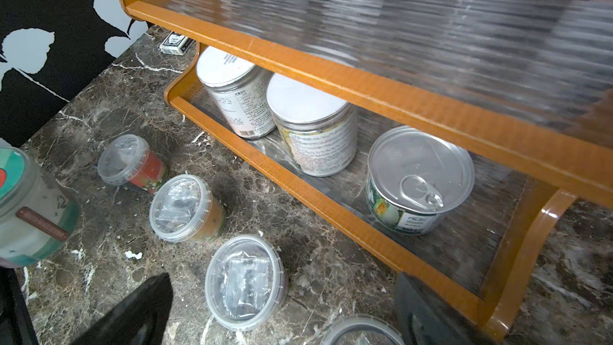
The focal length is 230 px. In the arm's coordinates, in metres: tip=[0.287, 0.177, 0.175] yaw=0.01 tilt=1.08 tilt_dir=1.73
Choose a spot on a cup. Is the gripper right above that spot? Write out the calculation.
Cup: at (363, 337)
Going straight down, the gripper lands at: (325, 306)
Offset right in the picture ≈ 0.031 m
Offset up in the picture ≈ -0.019 m
Picture right, in the arm's axes = (cos(yaw), sin(yaw)) = (cos(0.01), sin(0.01)) = (1.000, 0.010)
Picture up, in the arm's axes = (-sin(yaw), cos(yaw)) = (-0.010, 1.000)
Move = offset right × picture right + offset up × picture up = 0.031 × (1.000, 0.010) + (-0.019) × (-0.010, 1.000) = (0.031, -0.019) m
Goal = tip + move = (0.287, 0.177) + (0.031, -0.019) = (0.318, 0.158) m
Distance to move = √(0.031² + (-0.019)²) = 0.036 m
Lined up (within 0.02 m)? 0.036 ≥ 0.02, so no
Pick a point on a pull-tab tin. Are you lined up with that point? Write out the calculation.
Pull-tab tin: at (417, 179)
Going straight down, the gripper lands at: (325, 306)
Offset right in the picture ≈ 0.089 m
Offset up in the picture ≈ 0.075 m
Picture right, in the arm's axes = (cos(yaw), sin(yaw)) = (cos(0.01), sin(0.01)) = (1.000, 0.010)
Picture up, in the arm's axes = (-sin(yaw), cos(yaw)) = (-0.010, 1.000)
Move = offset right × picture right + offset up × picture up = 0.089 × (1.000, 0.010) + 0.075 × (-0.010, 1.000) = (0.088, 0.076) m
Goal = tip + move = (0.287, 0.177) + (0.088, 0.076) = (0.375, 0.253) m
Distance to move = √(0.088² + 0.076²) = 0.116 m
Lined up (within 0.02 m)? 0.116 ≥ 0.02, so no
